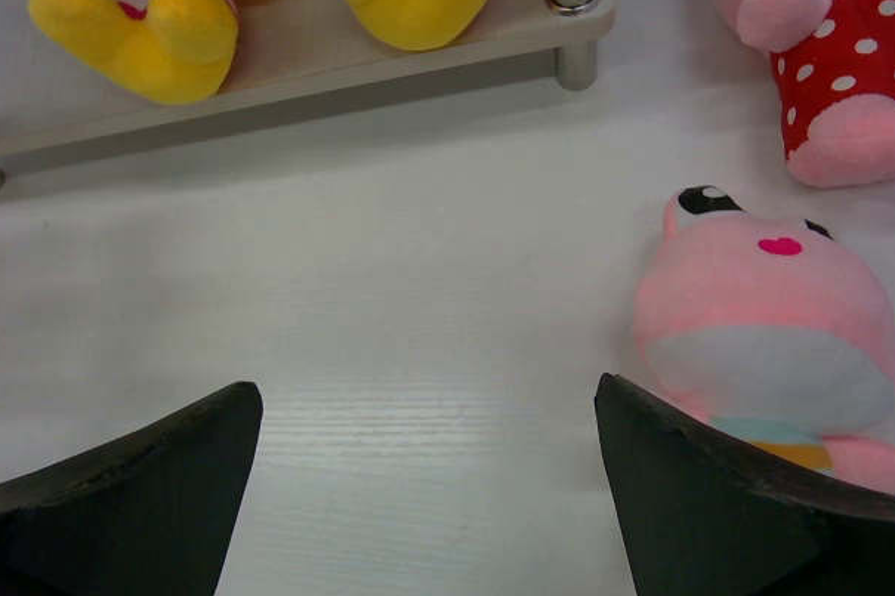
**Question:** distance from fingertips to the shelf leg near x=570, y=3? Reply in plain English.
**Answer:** The Euclidean distance from the gripper fingertips to the shelf leg near x=570, y=3 is 24.3 cm.

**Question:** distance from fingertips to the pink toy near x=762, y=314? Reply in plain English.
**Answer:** The Euclidean distance from the gripper fingertips to the pink toy near x=762, y=314 is 13.7 cm.

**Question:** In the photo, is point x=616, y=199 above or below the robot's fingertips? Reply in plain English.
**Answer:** Point x=616, y=199 appears above the robot's fingertips in the photo.

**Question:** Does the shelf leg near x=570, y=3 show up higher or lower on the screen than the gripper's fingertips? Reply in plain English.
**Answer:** In the photo, the shelf leg near x=570, y=3 appears higher than the gripper's fingertips.

